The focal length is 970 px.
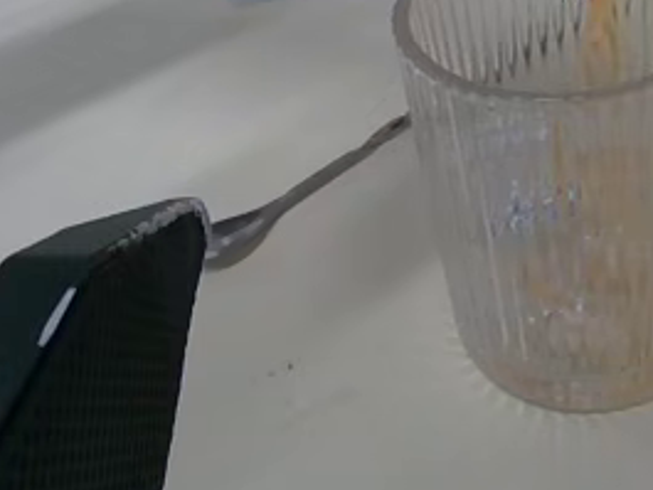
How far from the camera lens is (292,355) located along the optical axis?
0.26 meters

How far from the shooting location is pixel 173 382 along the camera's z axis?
3.85 inches

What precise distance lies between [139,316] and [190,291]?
1.6 centimetres

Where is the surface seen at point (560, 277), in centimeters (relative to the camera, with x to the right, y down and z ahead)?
(4.8, 0.6, 19.5)

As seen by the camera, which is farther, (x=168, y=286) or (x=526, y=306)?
(x=526, y=306)

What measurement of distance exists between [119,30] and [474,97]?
0.25m

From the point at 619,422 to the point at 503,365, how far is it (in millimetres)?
30

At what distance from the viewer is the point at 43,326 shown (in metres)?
0.07

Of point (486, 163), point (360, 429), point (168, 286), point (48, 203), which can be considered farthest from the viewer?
point (48, 203)

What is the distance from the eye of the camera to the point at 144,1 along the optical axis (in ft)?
1.33

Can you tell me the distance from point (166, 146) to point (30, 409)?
268mm

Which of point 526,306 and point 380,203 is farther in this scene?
point 380,203

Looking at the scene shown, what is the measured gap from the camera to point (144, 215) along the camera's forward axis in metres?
0.10

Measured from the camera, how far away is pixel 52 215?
31.7cm

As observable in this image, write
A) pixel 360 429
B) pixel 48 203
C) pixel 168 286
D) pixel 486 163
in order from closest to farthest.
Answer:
pixel 168 286, pixel 486 163, pixel 360 429, pixel 48 203

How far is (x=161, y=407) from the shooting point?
0.09 m

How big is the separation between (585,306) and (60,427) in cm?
14.6

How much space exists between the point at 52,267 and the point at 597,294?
0.14 meters

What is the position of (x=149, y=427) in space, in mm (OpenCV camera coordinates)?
(-15, 16, 90)

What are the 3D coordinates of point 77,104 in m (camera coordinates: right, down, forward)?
(-0.088, -0.051, 0.360)

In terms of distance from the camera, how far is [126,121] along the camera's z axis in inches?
13.62

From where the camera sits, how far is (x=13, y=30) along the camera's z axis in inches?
15.99
